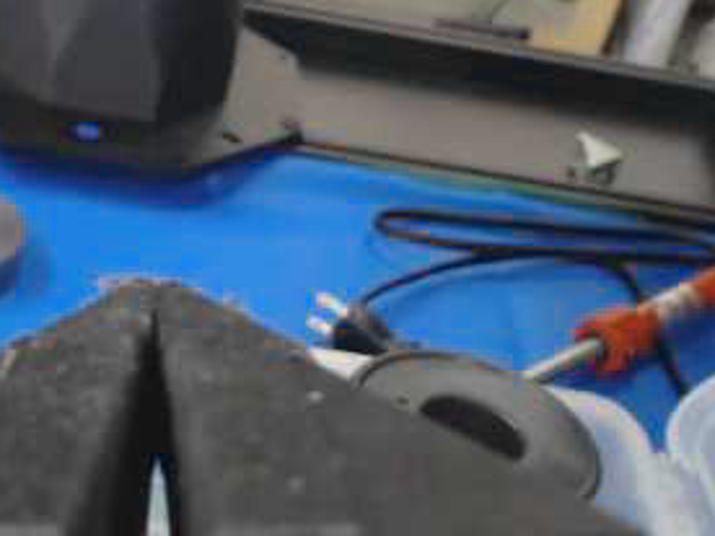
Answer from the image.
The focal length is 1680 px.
The range from the camera to the point at (164, 89) is 29 in.
Along the camera's viewing axis, the point at (47, 493) is 4 in out.
The straight-line distance between the point at (431, 529) and the point at (14, 462) is 1 in.
The point at (431, 529) appears at a camera distance of 4 in.
Relative to the camera, the point at (242, 454) sits at a depth of 4 in.
